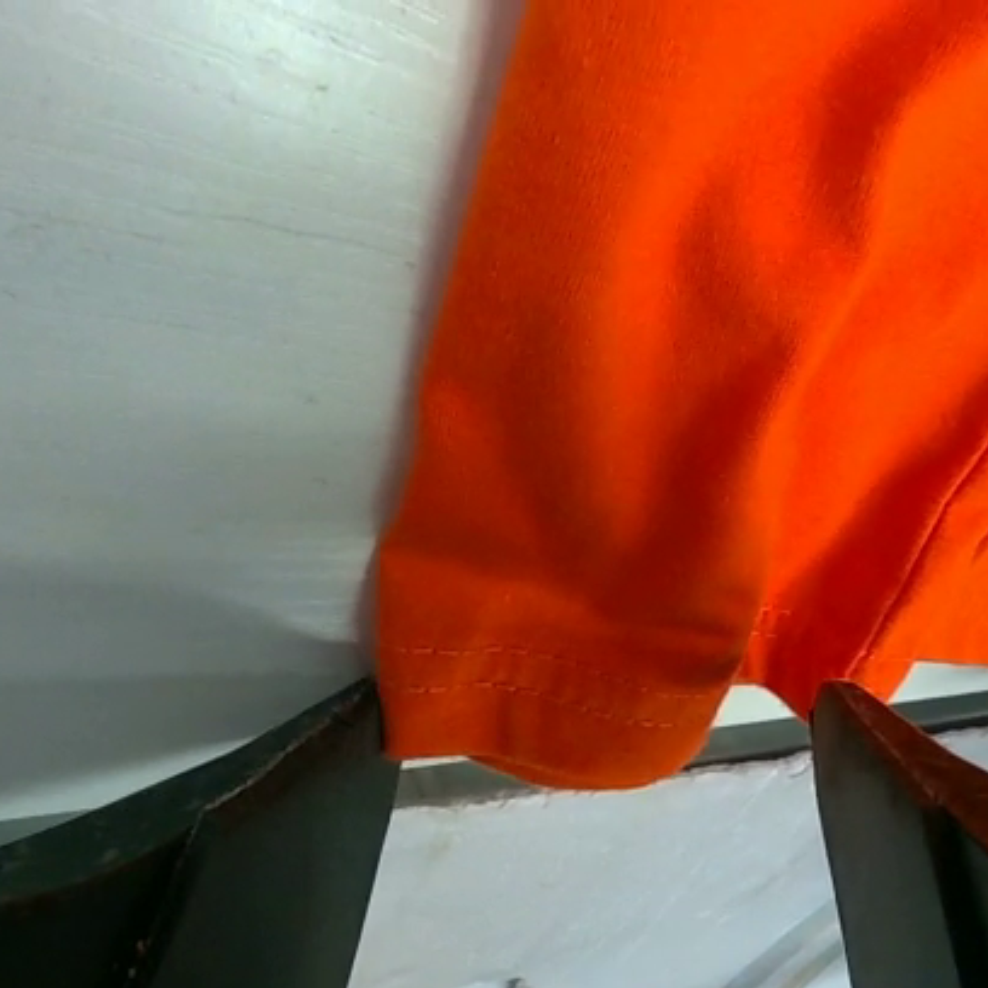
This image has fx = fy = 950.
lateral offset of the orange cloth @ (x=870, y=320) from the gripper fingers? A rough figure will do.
4 centimeters to the right
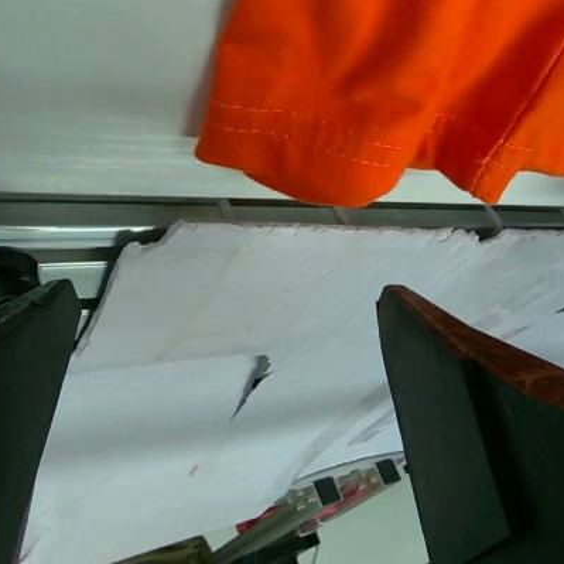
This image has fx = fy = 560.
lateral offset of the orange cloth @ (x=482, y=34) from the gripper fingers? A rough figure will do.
7 centimeters to the right
